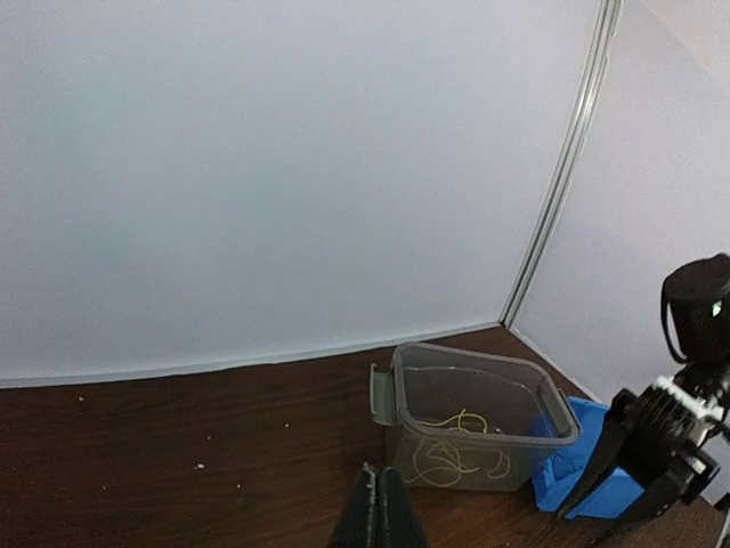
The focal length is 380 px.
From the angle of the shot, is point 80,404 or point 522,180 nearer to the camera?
point 80,404

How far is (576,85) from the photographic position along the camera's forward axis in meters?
0.708

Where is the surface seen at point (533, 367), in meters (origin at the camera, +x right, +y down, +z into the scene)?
(0.239, 0.122, 0.538)

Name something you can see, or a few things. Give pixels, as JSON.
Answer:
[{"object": "clear grey tub", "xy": [400, 393]}]

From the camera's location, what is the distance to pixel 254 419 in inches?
19.62

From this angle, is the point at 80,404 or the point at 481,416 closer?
the point at 80,404

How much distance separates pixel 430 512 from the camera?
1.398 ft

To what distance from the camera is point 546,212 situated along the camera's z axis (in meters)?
0.847

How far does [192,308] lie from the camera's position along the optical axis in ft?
1.741

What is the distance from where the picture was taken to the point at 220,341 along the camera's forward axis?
1.911 ft

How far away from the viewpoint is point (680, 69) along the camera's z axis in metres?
0.528

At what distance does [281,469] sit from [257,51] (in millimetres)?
524

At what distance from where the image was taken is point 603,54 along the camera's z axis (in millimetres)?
665

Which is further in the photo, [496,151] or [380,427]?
[496,151]

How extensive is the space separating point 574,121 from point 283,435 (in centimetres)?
86.8

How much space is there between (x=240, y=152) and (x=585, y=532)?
27.98 inches

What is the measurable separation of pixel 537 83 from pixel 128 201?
0.745 metres

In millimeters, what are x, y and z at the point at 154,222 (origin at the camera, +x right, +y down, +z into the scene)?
(-288, -84, 443)
